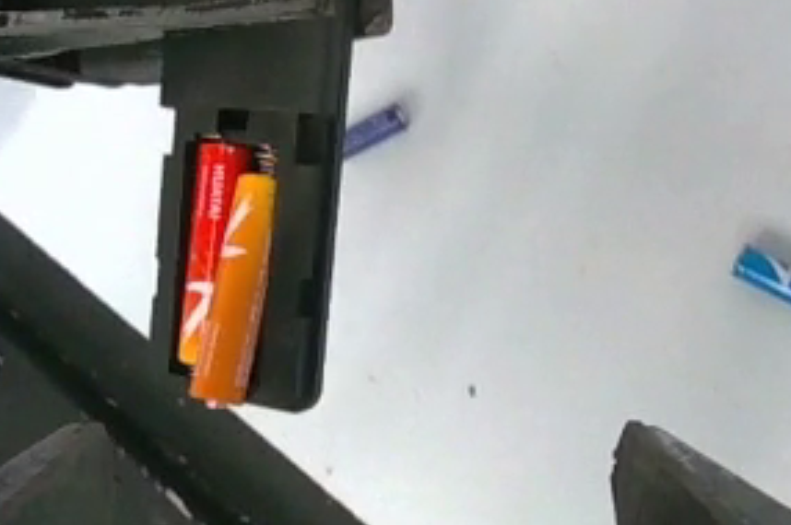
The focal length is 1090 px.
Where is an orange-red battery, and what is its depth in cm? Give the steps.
Location: (225, 161)
Endpoints: (200, 353), (226, 142)
Size in the image = √((226 − 200)² + (353 − 142)²) = 213 px
True size ≈ 4.0 cm
Distance from the camera = focal length × true size / size in the image = 1090 × 4.0 / 213 = 20.5 cm
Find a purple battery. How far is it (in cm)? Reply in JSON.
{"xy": [385, 125], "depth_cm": 38.6}
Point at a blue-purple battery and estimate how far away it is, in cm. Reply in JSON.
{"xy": [764, 272], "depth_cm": 32.3}
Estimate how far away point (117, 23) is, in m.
0.20
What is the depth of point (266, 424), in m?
0.41
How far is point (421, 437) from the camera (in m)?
0.38
